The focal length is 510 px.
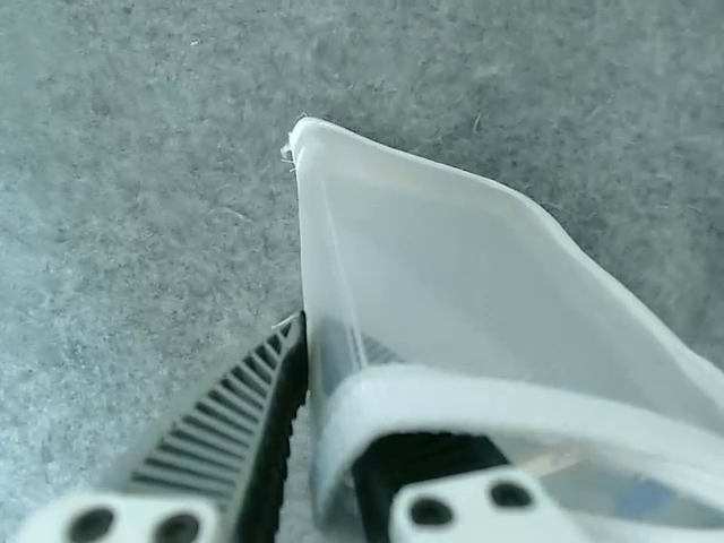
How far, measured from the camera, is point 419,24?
307mm

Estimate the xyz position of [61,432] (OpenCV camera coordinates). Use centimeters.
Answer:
(-16.3, 8.6, 27.8)

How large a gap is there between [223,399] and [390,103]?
24.3 cm

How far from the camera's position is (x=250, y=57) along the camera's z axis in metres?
0.305

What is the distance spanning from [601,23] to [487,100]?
0.284 feet

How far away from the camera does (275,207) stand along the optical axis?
295mm

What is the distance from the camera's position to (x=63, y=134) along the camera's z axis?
29.8cm

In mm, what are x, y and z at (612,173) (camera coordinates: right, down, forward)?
(148, -60, 303)

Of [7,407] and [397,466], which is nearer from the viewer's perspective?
[397,466]

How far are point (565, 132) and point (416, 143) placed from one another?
0.291 feet

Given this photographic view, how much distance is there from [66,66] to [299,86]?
0.138 meters

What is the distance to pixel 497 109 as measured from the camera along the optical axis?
0.304m

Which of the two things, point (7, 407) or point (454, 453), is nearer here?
point (454, 453)

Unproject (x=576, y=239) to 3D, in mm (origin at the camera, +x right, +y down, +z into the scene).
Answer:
(126, -21, 300)

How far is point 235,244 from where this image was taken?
0.293 metres

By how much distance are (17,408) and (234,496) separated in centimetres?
26.5

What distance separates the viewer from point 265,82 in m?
0.304

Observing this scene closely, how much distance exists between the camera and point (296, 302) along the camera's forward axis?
291mm

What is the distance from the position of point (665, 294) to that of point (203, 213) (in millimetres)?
271

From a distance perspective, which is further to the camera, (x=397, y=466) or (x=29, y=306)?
(x=29, y=306)

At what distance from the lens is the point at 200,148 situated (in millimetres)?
299
